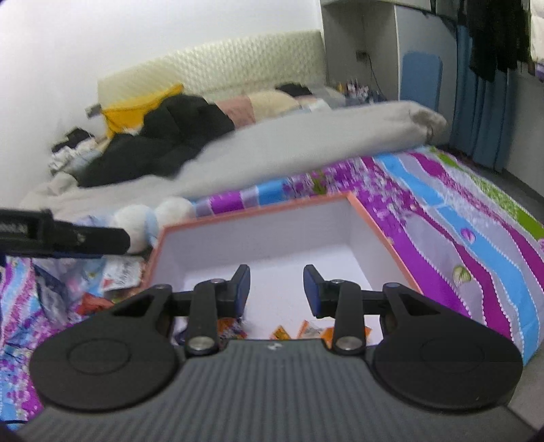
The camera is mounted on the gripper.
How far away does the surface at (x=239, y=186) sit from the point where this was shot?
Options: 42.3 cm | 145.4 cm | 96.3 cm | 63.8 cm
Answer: 63.8 cm
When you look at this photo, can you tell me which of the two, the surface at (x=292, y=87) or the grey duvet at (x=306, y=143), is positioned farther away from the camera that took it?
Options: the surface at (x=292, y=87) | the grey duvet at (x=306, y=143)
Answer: the surface at (x=292, y=87)
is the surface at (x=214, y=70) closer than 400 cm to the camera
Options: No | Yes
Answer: Yes
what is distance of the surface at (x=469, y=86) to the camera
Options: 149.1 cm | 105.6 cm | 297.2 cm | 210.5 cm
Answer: 149.1 cm
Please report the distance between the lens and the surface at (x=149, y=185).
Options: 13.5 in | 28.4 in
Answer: 28.4 in
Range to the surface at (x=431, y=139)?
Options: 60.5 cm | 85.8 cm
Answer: 85.8 cm
